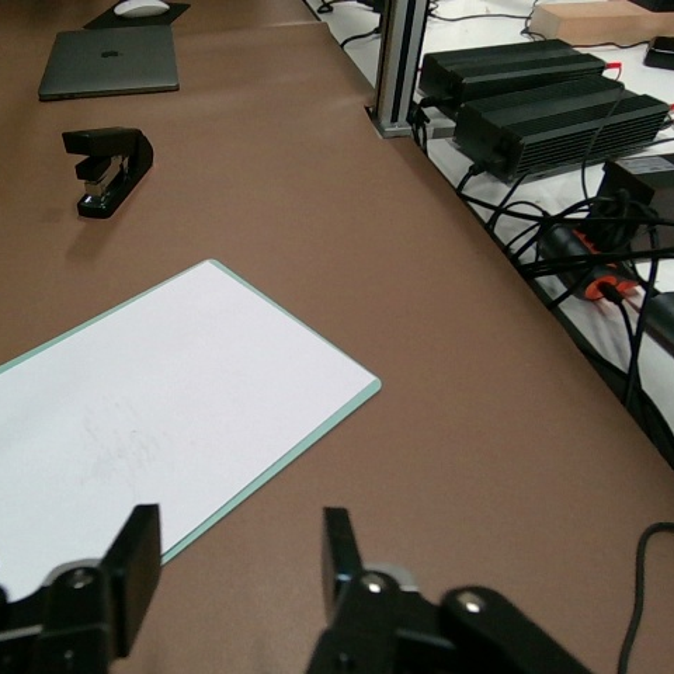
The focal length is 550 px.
* **the clipboard seen at 174,400 lateral side:** left
* **the clipboard seen at 174,400 z-depth (centimetres):** 41.2
